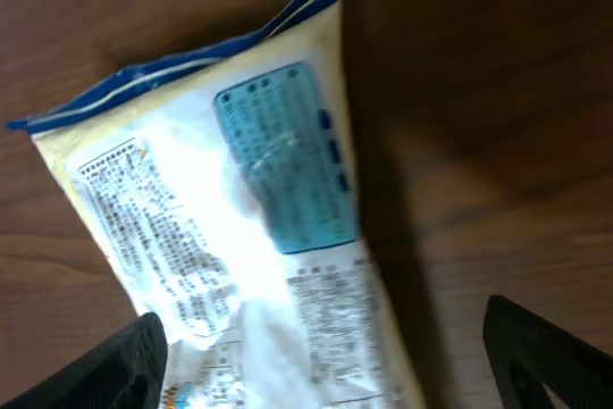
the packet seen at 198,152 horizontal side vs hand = left
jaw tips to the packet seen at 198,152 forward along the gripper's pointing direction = 51 millimeters
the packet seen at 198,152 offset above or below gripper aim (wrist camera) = up by 34 millimeters
